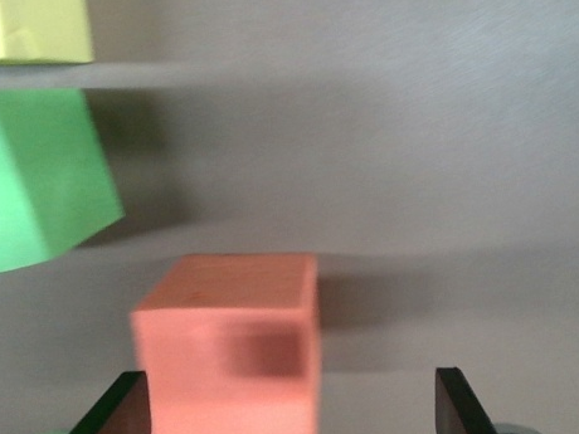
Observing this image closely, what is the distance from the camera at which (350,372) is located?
9.57 inches

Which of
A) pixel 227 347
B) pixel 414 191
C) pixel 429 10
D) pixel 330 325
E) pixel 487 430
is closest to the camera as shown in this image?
pixel 487 430

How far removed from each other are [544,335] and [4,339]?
267 millimetres

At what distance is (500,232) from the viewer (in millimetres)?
218

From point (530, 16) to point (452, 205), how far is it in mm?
86

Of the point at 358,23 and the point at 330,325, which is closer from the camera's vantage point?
the point at 358,23

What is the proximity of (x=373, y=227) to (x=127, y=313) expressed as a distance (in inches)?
5.00

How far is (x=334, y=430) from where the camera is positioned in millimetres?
253

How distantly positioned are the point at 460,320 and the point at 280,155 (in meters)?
0.12

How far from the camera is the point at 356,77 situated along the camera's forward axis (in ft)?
0.68

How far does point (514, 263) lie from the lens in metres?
0.22

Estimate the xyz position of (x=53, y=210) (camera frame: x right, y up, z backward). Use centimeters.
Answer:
(-8.5, 0.2, -18.2)

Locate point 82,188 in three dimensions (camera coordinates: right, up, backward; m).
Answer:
(-0.084, 0.012, -0.203)

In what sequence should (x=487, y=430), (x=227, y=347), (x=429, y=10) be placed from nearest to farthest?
(x=487, y=430)
(x=227, y=347)
(x=429, y=10)

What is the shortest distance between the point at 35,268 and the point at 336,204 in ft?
0.49

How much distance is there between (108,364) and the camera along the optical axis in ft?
0.83

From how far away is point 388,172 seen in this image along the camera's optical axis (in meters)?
0.21

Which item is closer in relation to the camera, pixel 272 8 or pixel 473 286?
pixel 272 8

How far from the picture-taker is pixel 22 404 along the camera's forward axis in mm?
265

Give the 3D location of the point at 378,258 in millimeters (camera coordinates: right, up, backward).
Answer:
(42, -19, -226)

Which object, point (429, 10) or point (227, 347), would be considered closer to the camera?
point (227, 347)

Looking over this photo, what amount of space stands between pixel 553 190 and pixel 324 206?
0.10 m

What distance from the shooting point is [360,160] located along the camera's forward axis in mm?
215
